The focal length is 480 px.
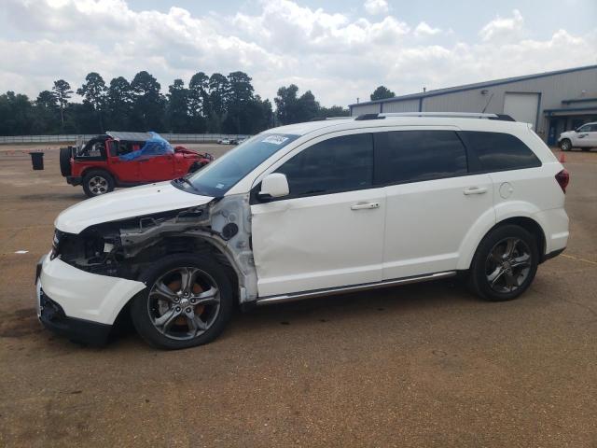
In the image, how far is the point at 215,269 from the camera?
12.4 feet

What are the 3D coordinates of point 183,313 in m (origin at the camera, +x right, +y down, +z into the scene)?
(-0.91, 0.70, 3.79)

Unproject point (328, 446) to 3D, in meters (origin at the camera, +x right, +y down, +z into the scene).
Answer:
(0.17, 1.22, 2.64)

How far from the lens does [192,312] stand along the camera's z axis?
12.5ft

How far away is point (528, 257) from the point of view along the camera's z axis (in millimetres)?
4836

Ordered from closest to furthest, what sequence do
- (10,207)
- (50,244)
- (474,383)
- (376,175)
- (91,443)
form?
(91,443) < (474,383) < (376,175) < (50,244) < (10,207)

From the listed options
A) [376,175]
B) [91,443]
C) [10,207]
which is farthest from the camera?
[10,207]

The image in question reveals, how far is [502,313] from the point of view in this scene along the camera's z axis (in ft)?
15.0

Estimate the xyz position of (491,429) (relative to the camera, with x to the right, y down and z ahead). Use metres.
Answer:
(1.11, 1.19, 2.79)

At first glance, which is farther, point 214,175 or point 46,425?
point 214,175

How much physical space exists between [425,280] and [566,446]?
2.04 m

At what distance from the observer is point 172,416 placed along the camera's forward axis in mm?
2932

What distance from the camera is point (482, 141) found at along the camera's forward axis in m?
4.71

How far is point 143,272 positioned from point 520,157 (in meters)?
3.74

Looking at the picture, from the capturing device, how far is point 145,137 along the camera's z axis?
48.4ft

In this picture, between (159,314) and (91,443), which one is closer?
(91,443)

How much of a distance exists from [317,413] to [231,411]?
0.53m

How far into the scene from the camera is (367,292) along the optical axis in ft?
17.1

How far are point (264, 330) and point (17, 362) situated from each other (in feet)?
6.27

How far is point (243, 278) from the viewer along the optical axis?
3.91m

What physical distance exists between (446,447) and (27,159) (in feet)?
120

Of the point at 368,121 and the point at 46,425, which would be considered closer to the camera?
the point at 46,425

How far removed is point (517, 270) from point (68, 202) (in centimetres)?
1142
